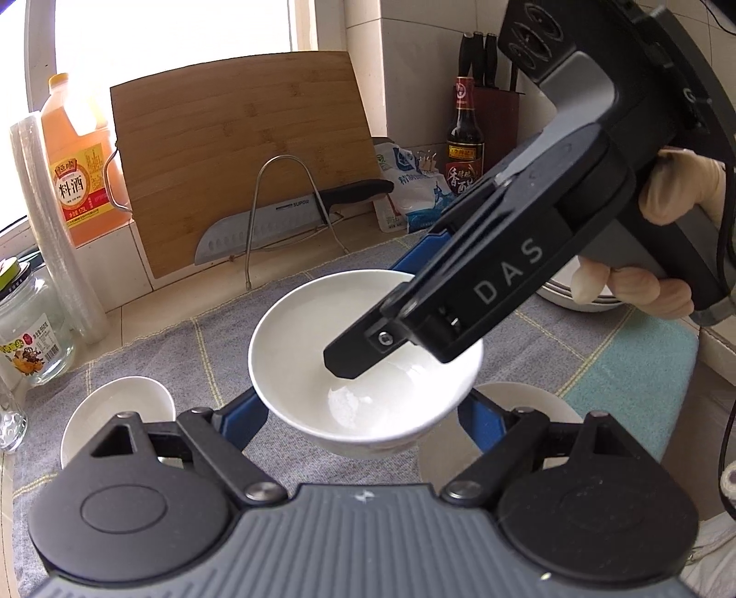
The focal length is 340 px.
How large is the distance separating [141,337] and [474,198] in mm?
368

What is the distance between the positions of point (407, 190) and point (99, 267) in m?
0.468

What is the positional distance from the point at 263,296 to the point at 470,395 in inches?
12.27

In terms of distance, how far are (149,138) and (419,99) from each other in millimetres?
458

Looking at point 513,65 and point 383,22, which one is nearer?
point 383,22

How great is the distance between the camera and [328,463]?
0.736 ft

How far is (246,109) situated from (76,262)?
28.5 cm

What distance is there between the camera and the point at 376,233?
520mm

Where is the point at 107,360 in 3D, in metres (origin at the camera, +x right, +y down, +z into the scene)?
(-0.288, 0.057, 0.303)

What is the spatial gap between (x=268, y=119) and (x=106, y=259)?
0.944 ft

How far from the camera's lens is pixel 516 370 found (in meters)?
0.282

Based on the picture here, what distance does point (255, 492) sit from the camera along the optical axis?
0.058 m

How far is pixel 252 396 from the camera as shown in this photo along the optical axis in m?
0.136

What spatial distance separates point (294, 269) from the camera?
1.448 feet

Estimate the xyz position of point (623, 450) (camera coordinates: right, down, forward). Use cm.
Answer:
(6.6, 3.6, 6.4)

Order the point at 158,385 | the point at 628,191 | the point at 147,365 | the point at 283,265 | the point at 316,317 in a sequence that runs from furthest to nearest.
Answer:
the point at 283,265, the point at 147,365, the point at 158,385, the point at 316,317, the point at 628,191

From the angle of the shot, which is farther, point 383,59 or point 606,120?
point 383,59

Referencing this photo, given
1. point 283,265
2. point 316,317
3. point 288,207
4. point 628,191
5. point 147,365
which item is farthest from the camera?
point 283,265

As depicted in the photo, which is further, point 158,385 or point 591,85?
point 158,385

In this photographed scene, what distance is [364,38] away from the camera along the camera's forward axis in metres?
0.462

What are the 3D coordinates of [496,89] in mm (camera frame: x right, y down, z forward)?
(233, -389, 481)

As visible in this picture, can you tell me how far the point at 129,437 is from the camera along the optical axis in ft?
0.254

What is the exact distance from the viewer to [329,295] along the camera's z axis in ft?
0.654
